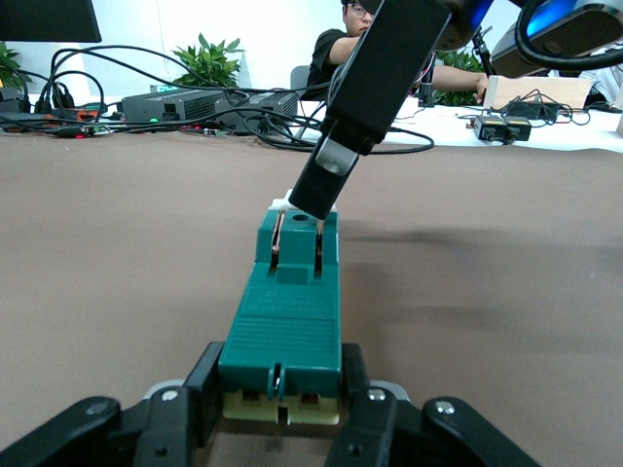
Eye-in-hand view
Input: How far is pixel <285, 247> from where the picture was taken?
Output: About 187 mm
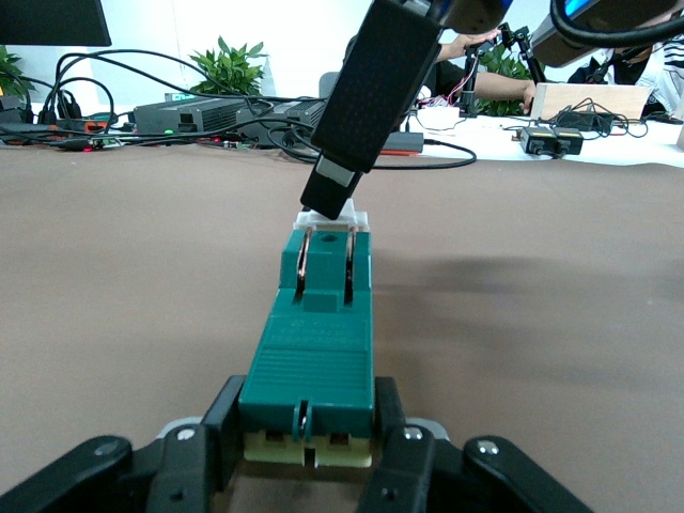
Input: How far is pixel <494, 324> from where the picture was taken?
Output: About 223 mm
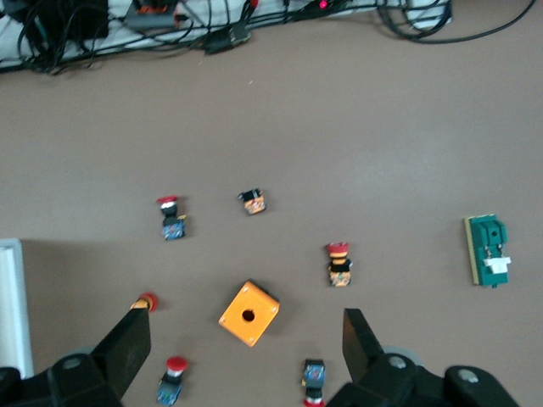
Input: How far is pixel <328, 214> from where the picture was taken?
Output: About 607 mm
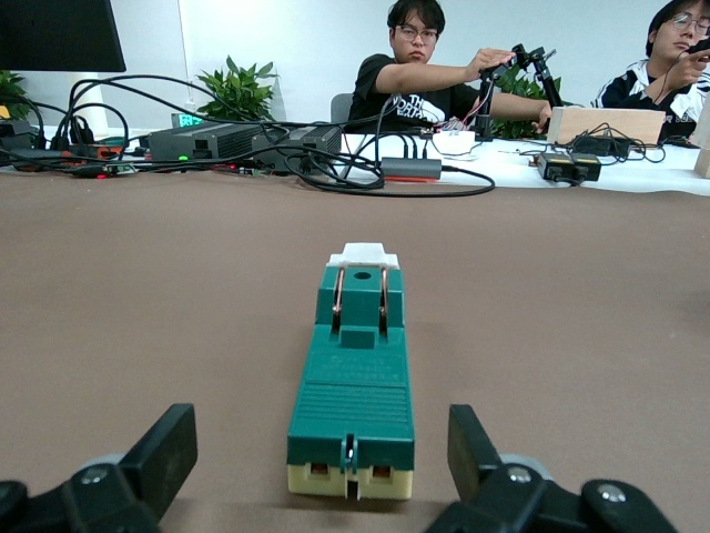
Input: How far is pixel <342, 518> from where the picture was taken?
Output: About 147 mm
